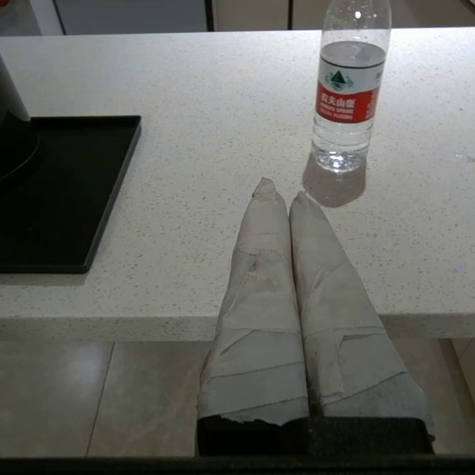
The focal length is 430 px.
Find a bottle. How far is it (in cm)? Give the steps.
Pixel: (341, 74)
Opposite edges: (318, 81), (379, 88)
Size in the image = √((379 − 318)² + (88 − 81)²) = 61 px
Actual size ≈ 5.8 cm
Distance from the camera = focal length × actual size ÷ size in the image = 430 × 5.8 ÷ 61 = 40.9 cm
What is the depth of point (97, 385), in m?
1.152
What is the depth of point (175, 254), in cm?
38.3
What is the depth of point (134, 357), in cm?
120.0
